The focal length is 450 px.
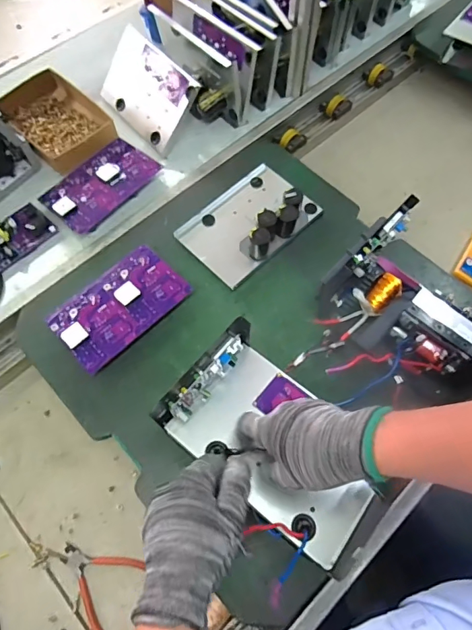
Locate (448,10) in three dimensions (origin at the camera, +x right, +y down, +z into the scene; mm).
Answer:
(482, -690, 987)

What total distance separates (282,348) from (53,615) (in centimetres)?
48.9

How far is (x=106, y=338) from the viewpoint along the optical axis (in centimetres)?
68.0

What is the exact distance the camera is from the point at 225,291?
2.437 ft

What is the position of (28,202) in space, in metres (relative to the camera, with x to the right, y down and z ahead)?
(-0.378, -0.205, 0.819)

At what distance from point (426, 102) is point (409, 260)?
0.53m

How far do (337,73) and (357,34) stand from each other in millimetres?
117

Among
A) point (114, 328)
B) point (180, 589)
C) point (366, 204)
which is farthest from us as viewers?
point (366, 204)

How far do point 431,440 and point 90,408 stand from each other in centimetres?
47.4

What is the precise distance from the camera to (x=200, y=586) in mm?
350

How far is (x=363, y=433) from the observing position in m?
0.38

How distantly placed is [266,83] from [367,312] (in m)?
0.52

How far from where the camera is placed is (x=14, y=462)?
0.72 metres

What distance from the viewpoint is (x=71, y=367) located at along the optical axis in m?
0.67

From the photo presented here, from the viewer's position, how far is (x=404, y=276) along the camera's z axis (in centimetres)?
68.7

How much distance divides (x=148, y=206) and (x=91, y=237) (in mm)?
117

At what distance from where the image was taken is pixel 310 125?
0.96 m

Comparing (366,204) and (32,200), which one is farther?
(366,204)

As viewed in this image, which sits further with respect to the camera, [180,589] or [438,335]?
[438,335]

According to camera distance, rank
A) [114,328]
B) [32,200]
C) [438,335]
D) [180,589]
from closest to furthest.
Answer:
[180,589] < [438,335] < [114,328] < [32,200]

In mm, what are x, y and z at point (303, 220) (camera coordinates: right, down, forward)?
(120, -168, 788)

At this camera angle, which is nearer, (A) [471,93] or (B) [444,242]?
(B) [444,242]

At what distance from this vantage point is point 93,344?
67.5 cm
